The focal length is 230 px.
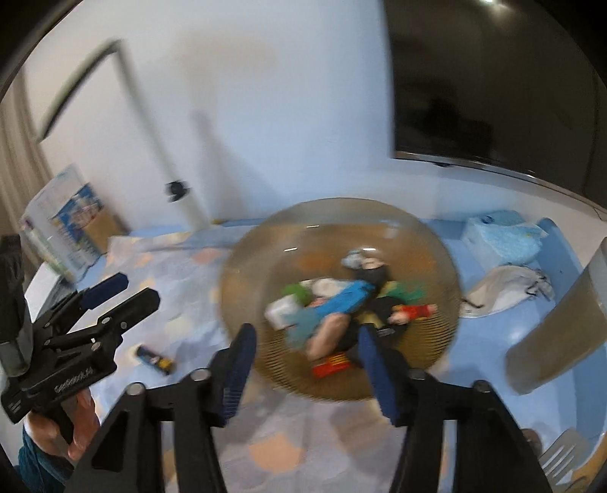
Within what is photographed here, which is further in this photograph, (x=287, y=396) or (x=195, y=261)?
(x=195, y=261)

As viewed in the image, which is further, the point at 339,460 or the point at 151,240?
the point at 151,240

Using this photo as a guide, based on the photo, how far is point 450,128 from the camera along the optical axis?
0.610 ft

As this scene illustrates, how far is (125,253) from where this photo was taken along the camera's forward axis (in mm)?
470

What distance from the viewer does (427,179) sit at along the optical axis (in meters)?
0.338

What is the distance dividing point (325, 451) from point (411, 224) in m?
0.293

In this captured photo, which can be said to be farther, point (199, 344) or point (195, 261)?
point (195, 261)

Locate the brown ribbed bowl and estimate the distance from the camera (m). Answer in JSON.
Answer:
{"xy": [342, 243], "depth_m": 0.341}

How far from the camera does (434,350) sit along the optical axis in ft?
0.606

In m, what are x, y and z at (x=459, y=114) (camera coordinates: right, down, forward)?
(0.166, -0.165, 0.171)

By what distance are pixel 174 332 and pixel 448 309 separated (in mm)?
370

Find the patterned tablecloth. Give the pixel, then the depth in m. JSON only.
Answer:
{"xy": [182, 281], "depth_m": 0.357}

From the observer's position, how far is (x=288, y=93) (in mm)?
275

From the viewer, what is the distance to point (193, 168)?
0.392 metres

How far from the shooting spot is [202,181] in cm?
41.2

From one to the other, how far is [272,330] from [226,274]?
0.086 m

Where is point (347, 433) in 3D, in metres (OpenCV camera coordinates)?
(0.042, 0.169, 0.192)

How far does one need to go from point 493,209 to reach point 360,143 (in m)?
0.290

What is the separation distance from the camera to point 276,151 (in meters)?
0.352
